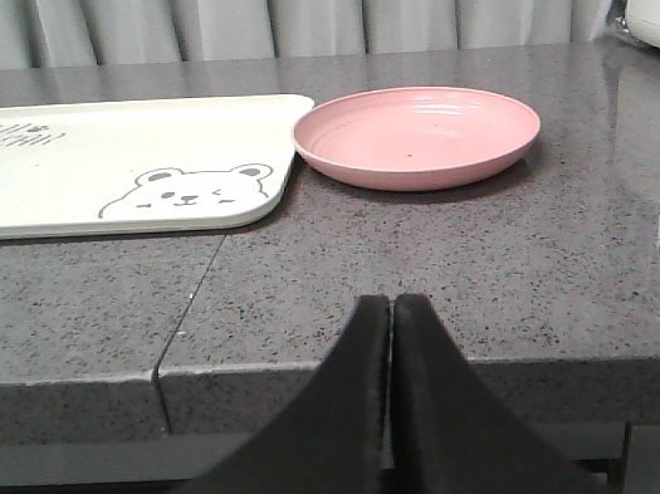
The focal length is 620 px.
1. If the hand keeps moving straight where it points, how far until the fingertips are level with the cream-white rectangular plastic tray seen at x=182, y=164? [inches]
14.8
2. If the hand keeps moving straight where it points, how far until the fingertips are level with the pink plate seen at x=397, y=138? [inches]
15.9
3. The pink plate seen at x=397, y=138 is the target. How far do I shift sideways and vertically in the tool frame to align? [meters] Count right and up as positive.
[0.010, -0.080]
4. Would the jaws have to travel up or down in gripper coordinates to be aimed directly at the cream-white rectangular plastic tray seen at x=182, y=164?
down
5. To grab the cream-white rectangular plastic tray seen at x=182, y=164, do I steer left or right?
left
